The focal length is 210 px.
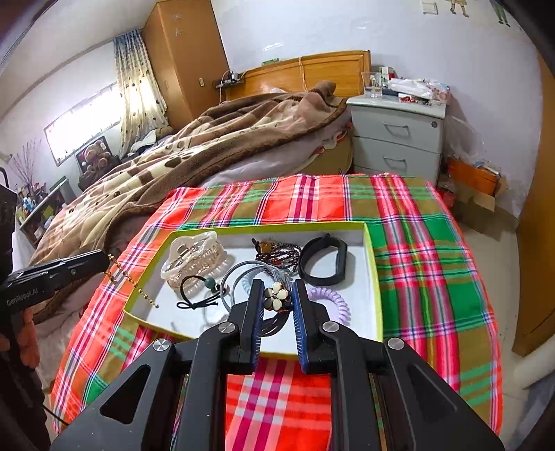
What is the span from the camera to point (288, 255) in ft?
0.82

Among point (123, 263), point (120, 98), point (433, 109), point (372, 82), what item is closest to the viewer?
point (123, 263)

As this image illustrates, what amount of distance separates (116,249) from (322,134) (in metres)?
0.79

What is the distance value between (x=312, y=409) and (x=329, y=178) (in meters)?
0.35

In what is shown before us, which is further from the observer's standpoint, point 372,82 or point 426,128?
point 372,82

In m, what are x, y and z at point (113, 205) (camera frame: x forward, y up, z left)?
(0.674, 0.112, 0.654)

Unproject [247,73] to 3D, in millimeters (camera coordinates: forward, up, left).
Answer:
(1466, 1381, 247)

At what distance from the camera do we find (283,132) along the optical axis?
0.67m

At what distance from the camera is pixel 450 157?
70.6 centimetres

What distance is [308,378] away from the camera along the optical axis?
0.15 metres

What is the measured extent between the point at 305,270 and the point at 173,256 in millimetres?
168

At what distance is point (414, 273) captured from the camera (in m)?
0.20

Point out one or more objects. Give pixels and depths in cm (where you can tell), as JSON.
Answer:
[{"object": "grey ring", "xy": [275, 294]}, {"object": "purple coil tie", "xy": [333, 300]}, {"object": "gold chain", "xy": [133, 282]}, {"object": "black elastic tie", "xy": [197, 291]}, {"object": "plaid cloth", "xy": [433, 260], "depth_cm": 20.2}, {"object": "black band", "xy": [323, 260]}]

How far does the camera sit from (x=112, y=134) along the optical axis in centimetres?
170.2

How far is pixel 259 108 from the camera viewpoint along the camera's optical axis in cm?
103.3

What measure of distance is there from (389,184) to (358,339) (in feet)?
1.11

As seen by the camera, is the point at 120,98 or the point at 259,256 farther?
the point at 120,98

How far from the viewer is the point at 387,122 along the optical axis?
0.66m
